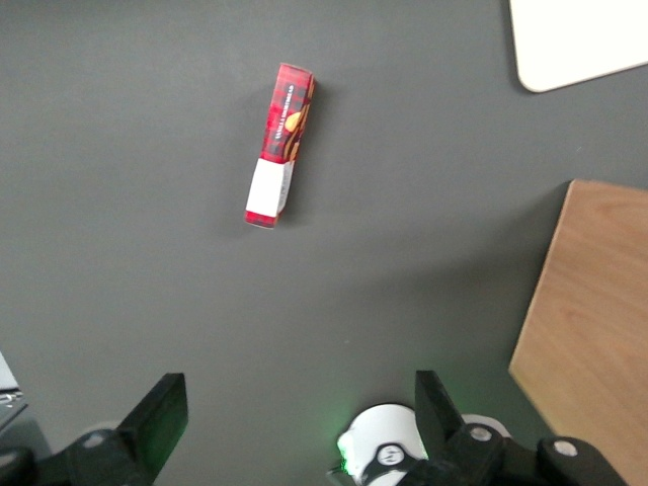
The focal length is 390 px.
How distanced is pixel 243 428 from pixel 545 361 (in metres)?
0.56

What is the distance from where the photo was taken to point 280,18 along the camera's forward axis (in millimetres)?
555

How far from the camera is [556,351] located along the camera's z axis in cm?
58.0

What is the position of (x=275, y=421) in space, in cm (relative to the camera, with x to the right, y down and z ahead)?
(-10.0, 33.8, 76.3)

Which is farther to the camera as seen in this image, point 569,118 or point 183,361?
point 183,361

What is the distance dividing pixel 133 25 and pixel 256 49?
179 mm

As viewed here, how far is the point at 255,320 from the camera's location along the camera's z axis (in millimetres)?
698

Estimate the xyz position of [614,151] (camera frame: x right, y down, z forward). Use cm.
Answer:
(44.3, -15.0, 60.1)

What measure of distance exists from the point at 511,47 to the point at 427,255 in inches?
13.06

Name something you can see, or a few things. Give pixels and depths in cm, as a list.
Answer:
- dark grey worktop [120,204]: 63.8 cm

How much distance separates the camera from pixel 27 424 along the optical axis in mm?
775

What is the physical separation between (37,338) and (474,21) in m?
0.90

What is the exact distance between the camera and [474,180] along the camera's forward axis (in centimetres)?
62.0

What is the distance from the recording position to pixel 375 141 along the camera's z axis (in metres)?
0.60

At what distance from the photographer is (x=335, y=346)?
712mm

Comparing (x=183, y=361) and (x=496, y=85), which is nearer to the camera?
(x=496, y=85)

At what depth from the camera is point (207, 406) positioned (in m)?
0.76

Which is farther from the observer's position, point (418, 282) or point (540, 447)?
point (418, 282)
